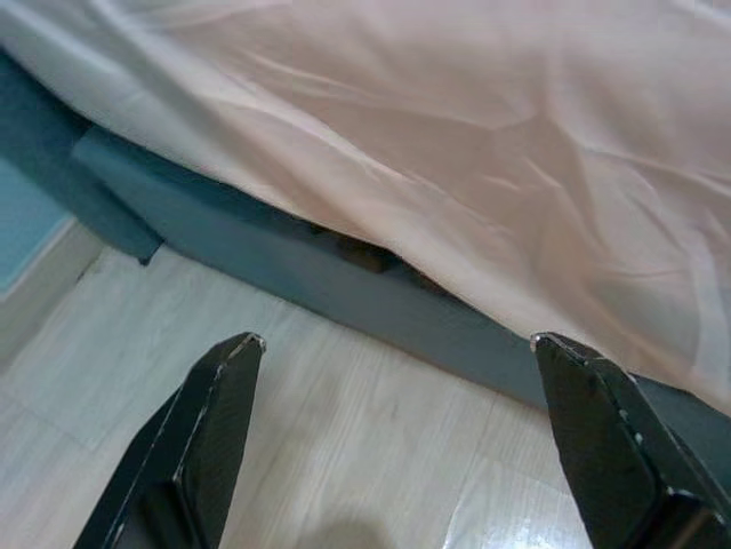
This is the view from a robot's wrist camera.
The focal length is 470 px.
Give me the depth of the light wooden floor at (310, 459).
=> 49 centimetres.
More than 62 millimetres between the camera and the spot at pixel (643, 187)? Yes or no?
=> Yes.
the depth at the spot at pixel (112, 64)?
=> 27 centimetres.
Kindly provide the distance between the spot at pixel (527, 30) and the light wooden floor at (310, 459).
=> 46 centimetres.
